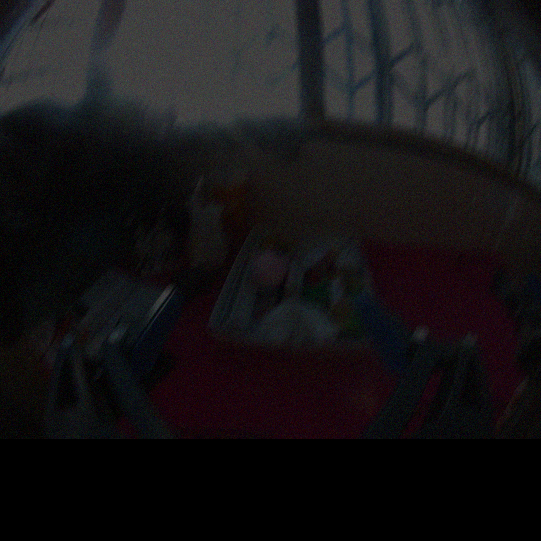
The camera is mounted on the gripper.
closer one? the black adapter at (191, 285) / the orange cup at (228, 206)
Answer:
The black adapter is in front.
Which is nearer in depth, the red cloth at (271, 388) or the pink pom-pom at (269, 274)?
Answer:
The red cloth, I think.
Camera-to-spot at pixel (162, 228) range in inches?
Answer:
It's 18.3 inches away.
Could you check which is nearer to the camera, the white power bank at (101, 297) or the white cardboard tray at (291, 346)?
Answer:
The white cardboard tray sits closer.
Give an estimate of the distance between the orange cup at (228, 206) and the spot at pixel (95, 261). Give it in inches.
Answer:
14.0 inches or so.
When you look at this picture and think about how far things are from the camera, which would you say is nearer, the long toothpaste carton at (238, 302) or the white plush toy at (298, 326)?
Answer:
The nearer one is the white plush toy.
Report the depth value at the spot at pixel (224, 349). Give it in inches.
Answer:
The camera is 10.6 inches from the spot at pixel (224, 349).
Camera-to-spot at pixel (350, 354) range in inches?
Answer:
9.9 inches from the camera.
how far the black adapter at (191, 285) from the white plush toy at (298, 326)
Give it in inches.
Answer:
Just about 7.9 inches.
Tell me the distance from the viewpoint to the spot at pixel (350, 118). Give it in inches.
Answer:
It's about 22.0 inches away.
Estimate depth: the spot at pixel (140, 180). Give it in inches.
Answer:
I'd say 19.5 inches.
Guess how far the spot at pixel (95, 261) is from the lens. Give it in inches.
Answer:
Maybe 14.1 inches.
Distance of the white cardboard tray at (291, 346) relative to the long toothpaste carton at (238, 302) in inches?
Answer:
About 4.0 inches.
